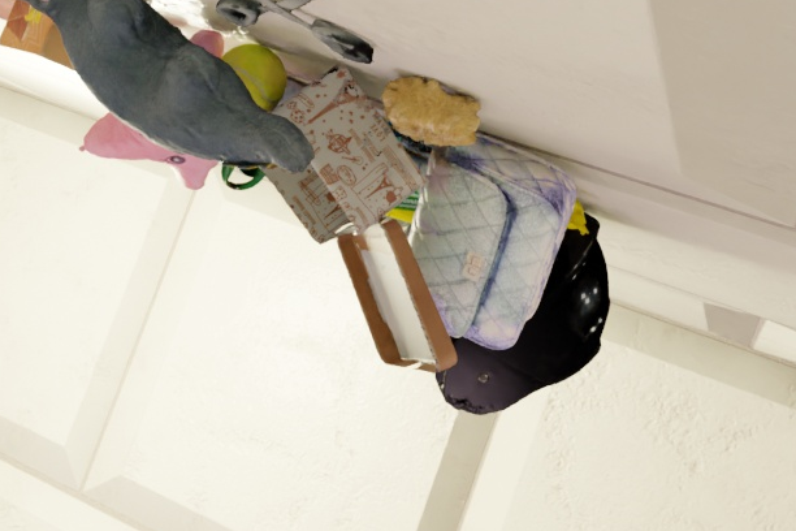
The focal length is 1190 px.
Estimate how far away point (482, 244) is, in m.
1.06
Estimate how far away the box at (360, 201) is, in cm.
105.9
